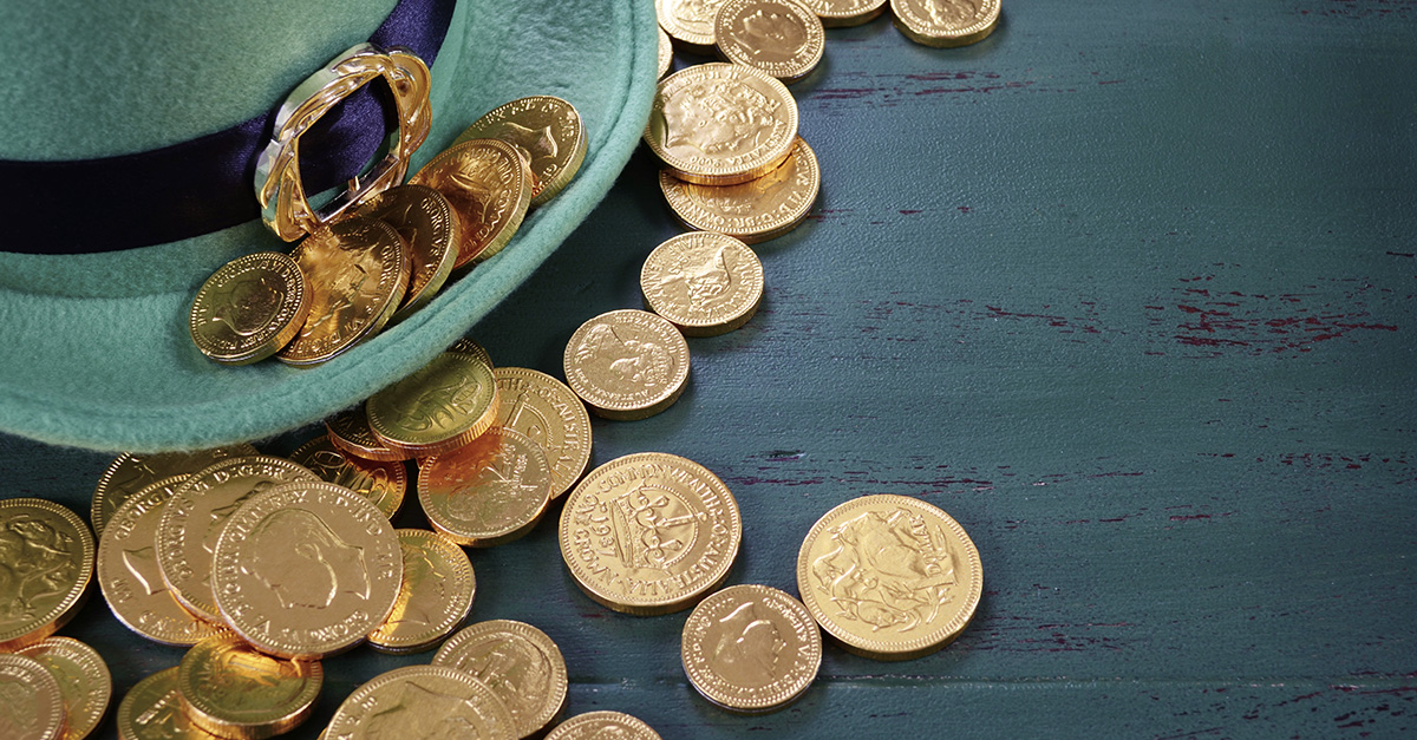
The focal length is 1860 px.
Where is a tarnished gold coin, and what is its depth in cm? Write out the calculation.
Position in the image: (306, 570)
Edges: (215, 591), (398, 549)
Size in the image = √((398 − 215)² + (591 − 549)²) = 188 px
True size ≈ 3.8 cm
Distance from the camera = focal length × true size / size in the image = 1860 × 3.8 / 188 = 37.6 cm
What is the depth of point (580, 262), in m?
0.443
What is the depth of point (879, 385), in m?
0.420
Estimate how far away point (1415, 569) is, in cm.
39.1
